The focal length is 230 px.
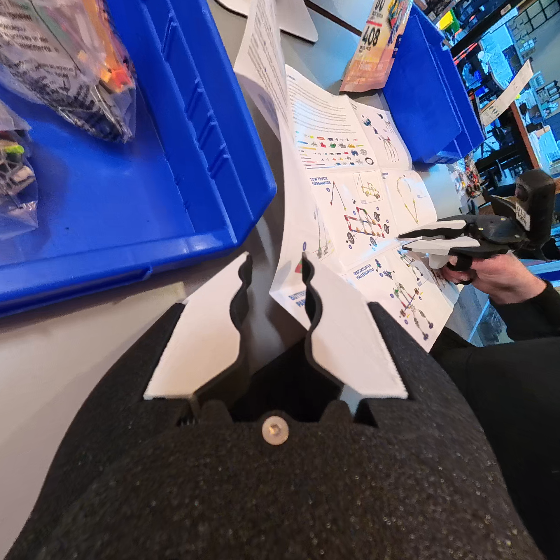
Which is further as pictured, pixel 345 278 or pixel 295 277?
pixel 345 278

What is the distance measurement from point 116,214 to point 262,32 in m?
0.16

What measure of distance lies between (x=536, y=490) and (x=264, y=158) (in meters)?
0.32

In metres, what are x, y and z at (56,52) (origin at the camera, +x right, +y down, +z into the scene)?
(-0.120, -0.122, 0.126)

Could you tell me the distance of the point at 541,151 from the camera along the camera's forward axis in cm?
245.4

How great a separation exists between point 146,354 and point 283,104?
7.73 inches

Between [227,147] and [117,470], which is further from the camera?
[227,147]

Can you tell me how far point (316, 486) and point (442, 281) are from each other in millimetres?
498

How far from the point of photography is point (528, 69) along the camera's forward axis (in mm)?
1560

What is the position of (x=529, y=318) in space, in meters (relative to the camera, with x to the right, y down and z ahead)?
(0.410, 0.064, 0.386)

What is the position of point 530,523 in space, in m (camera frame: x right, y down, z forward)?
(0.188, 0.182, 0.176)

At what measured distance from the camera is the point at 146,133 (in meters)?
0.20

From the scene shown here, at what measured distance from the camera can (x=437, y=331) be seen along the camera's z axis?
362 mm

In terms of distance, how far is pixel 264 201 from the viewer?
0.485ft

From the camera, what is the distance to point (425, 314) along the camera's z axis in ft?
1.20

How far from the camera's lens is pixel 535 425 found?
20.8 centimetres

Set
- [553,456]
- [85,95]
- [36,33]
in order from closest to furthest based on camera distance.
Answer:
[36,33] < [85,95] < [553,456]

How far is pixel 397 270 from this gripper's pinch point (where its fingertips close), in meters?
0.29

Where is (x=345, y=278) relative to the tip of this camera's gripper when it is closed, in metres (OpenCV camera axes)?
(0.086, 0.013, 0.155)

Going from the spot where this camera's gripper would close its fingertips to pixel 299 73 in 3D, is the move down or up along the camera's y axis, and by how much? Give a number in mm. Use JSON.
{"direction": "up", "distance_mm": 305}

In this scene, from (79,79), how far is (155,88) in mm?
65

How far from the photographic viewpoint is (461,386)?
27.0 centimetres

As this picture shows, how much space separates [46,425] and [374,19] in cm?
57.6

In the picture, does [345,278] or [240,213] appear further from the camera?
[345,278]

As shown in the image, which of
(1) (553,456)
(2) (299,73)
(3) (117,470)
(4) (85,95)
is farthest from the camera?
(2) (299,73)

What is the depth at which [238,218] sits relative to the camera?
16.8 cm

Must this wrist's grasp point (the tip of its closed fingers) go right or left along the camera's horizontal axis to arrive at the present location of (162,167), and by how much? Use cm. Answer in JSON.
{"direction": "left", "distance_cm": 10.4}
